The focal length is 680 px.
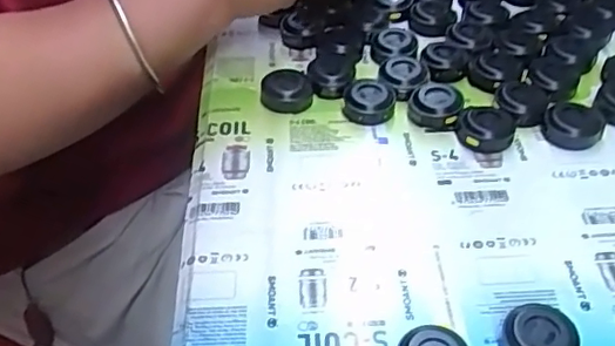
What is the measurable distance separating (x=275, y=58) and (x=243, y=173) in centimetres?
11.0

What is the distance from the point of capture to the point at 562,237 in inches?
12.65

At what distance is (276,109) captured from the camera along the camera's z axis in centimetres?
39.7

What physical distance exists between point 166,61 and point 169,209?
17.4 centimetres

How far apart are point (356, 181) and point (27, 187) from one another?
0.271m

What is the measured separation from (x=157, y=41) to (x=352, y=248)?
0.183 meters

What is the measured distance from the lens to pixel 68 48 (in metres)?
0.385

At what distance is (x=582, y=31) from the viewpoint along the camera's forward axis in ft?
1.413

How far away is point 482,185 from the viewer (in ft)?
1.152

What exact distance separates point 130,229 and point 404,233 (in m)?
0.296

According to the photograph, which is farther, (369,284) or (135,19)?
(135,19)

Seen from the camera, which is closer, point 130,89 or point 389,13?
point 130,89

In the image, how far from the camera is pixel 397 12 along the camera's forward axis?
0.464 meters

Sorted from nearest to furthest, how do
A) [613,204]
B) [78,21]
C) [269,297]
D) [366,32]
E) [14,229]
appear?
1. [269,297]
2. [613,204]
3. [78,21]
4. [366,32]
5. [14,229]

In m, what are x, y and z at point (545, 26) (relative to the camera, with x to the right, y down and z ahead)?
(0.154, -0.095, 0.440)

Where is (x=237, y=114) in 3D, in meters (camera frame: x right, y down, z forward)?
(-0.041, -0.034, 0.396)

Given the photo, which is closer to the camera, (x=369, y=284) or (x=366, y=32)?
(x=369, y=284)

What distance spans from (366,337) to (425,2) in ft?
0.860

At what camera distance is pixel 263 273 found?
12.34 inches

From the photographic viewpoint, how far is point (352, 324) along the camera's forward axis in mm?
290

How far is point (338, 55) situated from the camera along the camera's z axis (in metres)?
0.423

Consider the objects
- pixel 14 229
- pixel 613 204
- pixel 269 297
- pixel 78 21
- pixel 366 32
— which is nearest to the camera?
pixel 269 297

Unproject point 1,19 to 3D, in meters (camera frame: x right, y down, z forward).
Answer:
(-0.174, -0.087, 0.386)
